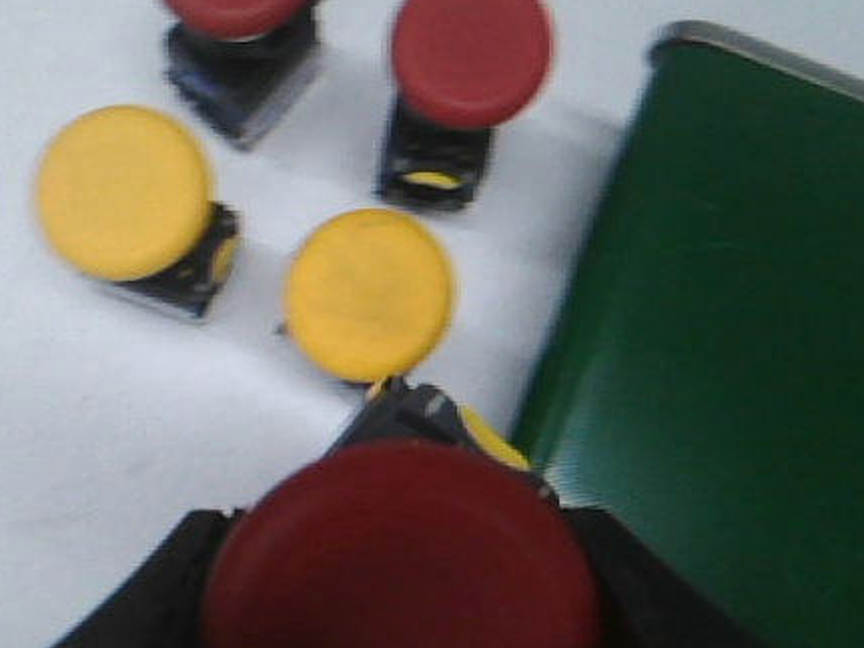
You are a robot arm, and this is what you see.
Which side of the yellow button at (x=121, y=191), left or right as the camera sees it, would you poke so that it slides closer to the red button at (x=474, y=27)?

left

Scanning the image right to left, which of the yellow button at (x=121, y=191) or the red button at (x=474, y=27) would the arm reach last?

the yellow button

Cropping slivers off the image's lower edge, which object is lost sooner, the yellow button at (x=121, y=191) or the red button at (x=474, y=27)?

the yellow button

